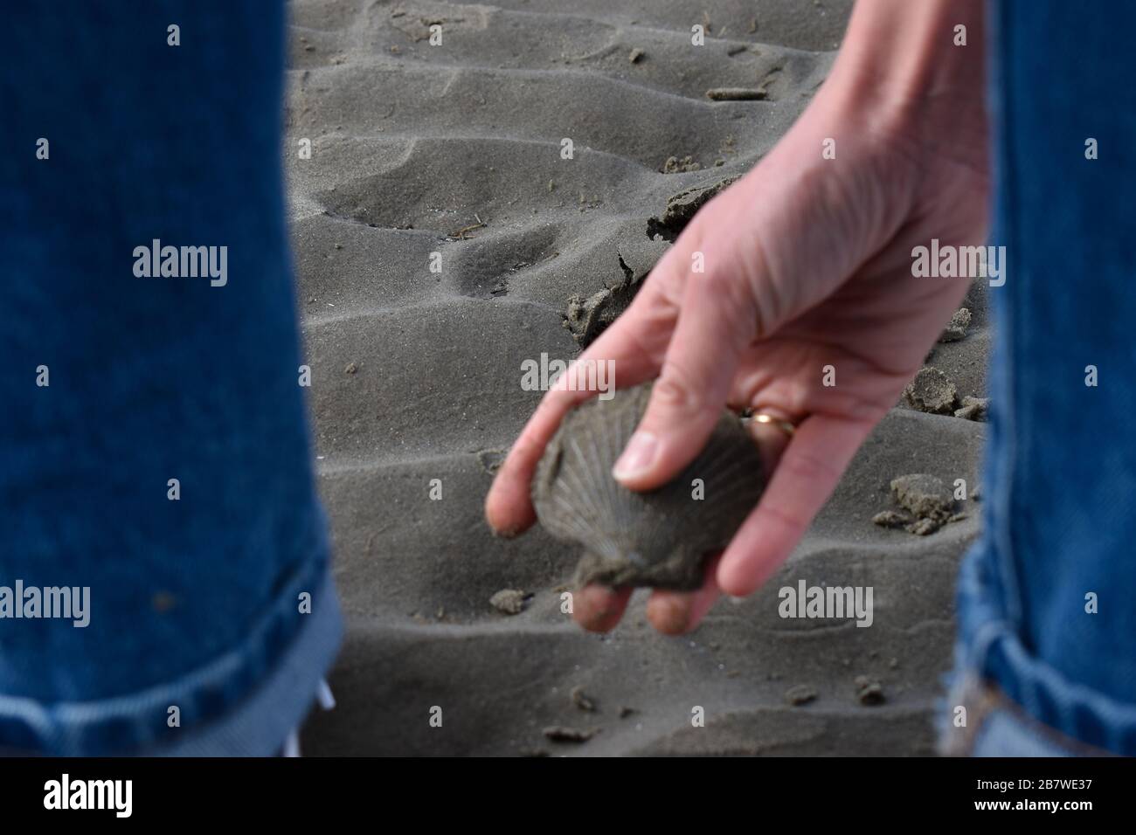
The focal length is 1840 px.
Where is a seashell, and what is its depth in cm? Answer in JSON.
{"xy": [652, 516], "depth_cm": 57.8}
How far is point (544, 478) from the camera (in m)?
0.601
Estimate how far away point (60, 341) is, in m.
0.465
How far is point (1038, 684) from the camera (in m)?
0.481
